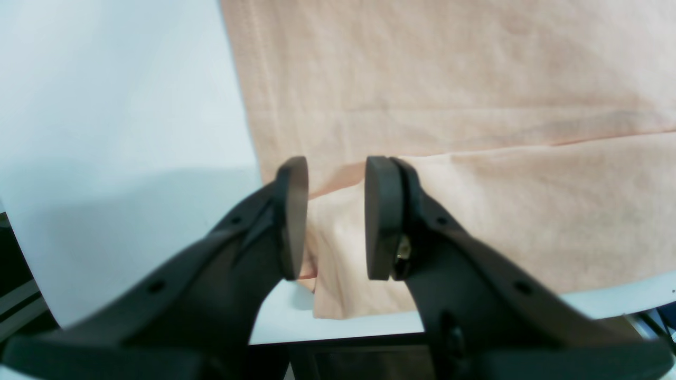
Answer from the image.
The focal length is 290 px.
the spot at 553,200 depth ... 15.9 cm.
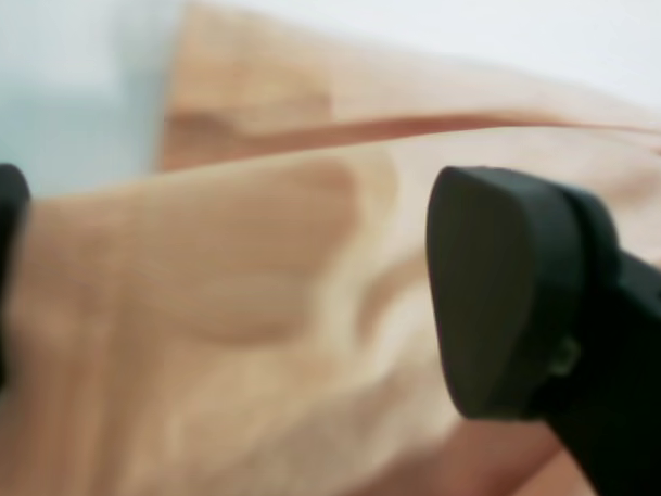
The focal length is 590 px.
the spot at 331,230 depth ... 12.8 cm.
